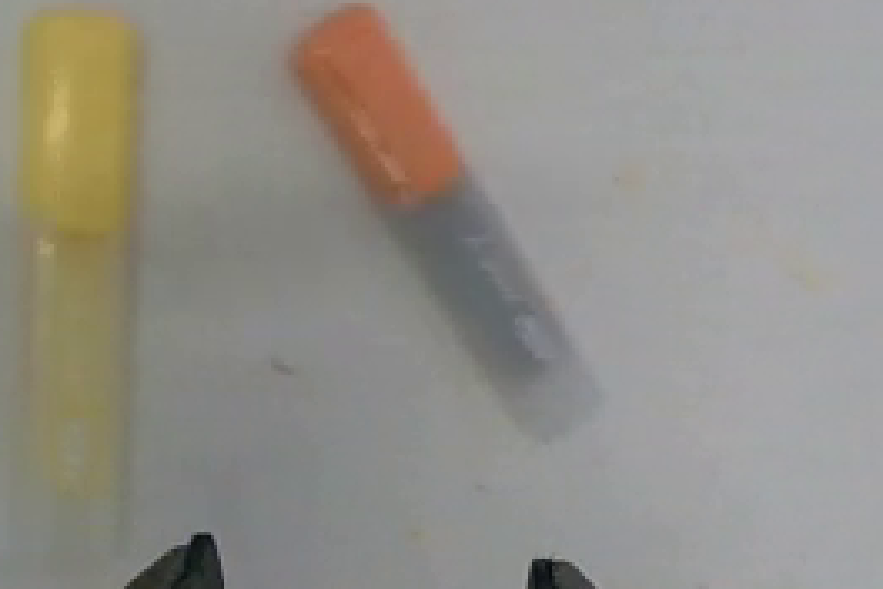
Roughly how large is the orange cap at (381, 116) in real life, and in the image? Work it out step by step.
True size ≈ 4.6 cm
Edges: (325, 22), (430, 197)
Size in the image = √((430 − 325)² + (197 − 22)²) = 204 px
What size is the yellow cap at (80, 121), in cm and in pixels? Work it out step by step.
True size ≈ 4.6 cm
Edges: (80, 11), (80, 235)
Size in the image = 235 − 11 = 224 px
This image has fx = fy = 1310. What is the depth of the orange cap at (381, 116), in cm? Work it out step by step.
Depth = focal length × true size ÷ size in the image = 1310 × 4.6 ÷ 204 = 29.5 cm
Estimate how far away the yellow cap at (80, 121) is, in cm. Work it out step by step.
Depth = focal length × true size ÷ size in the image = 1310 × 4.6 ÷ 224 = 26.9 cm
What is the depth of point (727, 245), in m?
0.368
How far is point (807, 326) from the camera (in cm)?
38.6
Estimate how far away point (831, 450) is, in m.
0.397
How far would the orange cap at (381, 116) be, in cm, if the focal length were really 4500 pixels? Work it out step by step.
Depth = focal length × true size ÷ size in the image = 4500 × 4.6 ÷ 204 = 101.5 cm
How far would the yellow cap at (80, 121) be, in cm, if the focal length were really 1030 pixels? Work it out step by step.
Depth = focal length × true size ÷ size in the image = 1030 × 4.6 ÷ 224 = 21.2 cm
